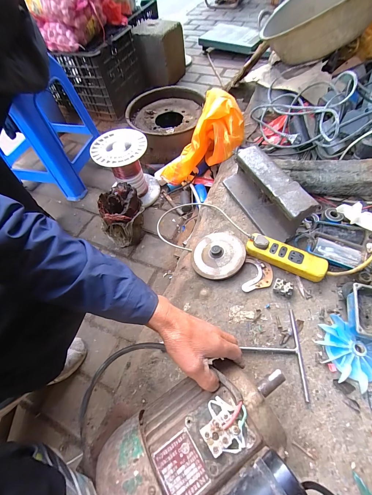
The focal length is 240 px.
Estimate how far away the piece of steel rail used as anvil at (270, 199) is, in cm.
64.6
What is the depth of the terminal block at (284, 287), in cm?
56.2
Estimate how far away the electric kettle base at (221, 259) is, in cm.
62.7
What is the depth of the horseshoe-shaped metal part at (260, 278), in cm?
59.6
